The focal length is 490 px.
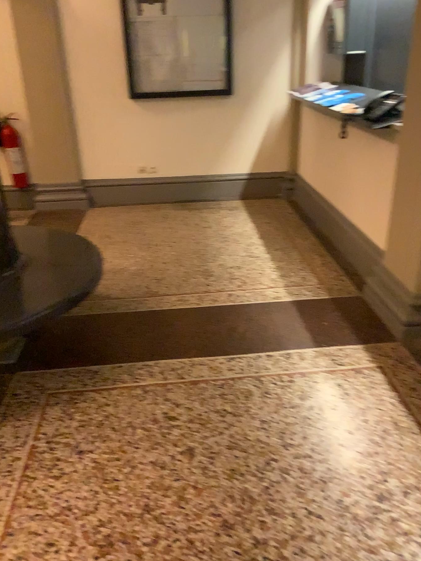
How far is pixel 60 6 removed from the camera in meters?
4.22

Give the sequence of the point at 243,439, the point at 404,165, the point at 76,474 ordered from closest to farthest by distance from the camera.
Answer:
the point at 76,474 → the point at 243,439 → the point at 404,165

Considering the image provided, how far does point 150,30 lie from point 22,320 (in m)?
3.34

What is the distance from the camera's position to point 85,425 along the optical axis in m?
2.07

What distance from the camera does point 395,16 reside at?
3612 mm

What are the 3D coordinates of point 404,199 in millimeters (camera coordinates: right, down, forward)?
(1032, -429, 2618)

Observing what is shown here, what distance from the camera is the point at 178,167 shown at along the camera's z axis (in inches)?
194

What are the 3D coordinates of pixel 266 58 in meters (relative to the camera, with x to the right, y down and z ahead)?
(0.52, -2.05, 4.51)

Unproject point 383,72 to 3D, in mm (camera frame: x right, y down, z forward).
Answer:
(1335, -1610, 3776)

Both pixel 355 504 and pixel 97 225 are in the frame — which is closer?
pixel 355 504

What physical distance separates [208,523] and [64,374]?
1083mm

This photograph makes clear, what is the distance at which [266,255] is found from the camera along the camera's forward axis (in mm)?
3639

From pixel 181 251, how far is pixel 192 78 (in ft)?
5.99

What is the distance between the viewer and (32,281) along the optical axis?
2.32m

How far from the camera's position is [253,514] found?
165 cm

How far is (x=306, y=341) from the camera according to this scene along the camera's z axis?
2583mm

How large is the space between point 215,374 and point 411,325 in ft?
3.48

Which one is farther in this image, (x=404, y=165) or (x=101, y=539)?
(x=404, y=165)

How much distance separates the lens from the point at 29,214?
464 centimetres

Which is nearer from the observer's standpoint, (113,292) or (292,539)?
(292,539)

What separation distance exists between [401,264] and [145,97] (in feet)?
9.84

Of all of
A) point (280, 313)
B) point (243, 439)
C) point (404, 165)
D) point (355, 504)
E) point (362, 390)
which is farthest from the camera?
point (280, 313)

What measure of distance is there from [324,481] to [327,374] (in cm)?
65
